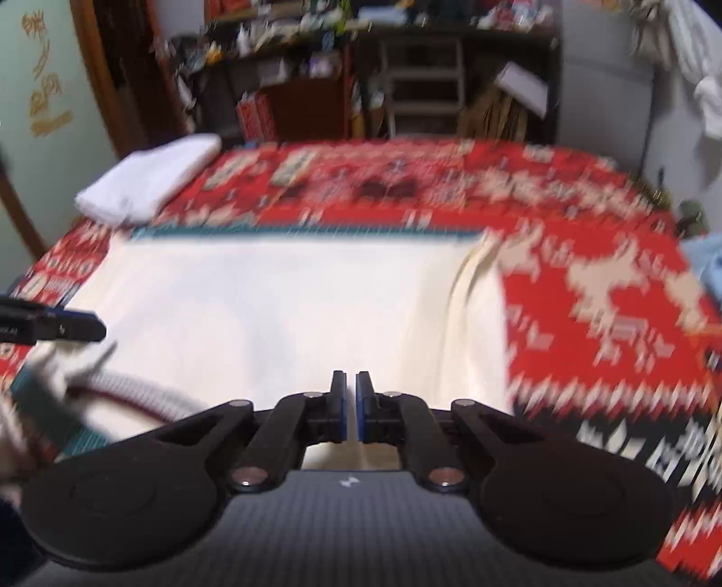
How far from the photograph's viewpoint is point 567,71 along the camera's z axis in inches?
38.28

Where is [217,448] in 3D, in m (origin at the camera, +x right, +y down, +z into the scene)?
(-0.028, 0.033, 0.064)

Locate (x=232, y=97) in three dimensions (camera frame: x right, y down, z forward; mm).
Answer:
(-869, -1496, 2083)

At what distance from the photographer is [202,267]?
0.280 meters

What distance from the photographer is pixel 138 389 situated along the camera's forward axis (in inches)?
7.57

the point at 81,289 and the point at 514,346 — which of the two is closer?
the point at 514,346

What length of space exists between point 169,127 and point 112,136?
0.657 metres

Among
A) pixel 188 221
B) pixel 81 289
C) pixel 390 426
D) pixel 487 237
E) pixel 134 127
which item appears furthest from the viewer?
pixel 134 127

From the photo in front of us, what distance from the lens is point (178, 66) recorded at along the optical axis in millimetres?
1537

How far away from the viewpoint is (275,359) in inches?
7.78

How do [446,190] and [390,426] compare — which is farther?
[446,190]

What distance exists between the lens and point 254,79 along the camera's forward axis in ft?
6.329

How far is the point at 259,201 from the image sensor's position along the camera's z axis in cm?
40.3

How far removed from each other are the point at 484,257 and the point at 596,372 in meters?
0.115

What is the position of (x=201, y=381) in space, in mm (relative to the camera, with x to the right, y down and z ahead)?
(-93, 53, 194)

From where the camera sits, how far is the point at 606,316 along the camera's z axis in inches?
7.68

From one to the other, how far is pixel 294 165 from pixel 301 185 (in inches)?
3.25

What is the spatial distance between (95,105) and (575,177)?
2066mm

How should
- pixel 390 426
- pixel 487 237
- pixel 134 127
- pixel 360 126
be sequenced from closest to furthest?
pixel 390 426
pixel 487 237
pixel 360 126
pixel 134 127

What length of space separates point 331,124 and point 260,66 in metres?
0.611

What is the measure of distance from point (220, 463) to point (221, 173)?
1.780ft

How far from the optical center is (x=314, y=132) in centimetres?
174.8

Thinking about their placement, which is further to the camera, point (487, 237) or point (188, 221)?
point (188, 221)
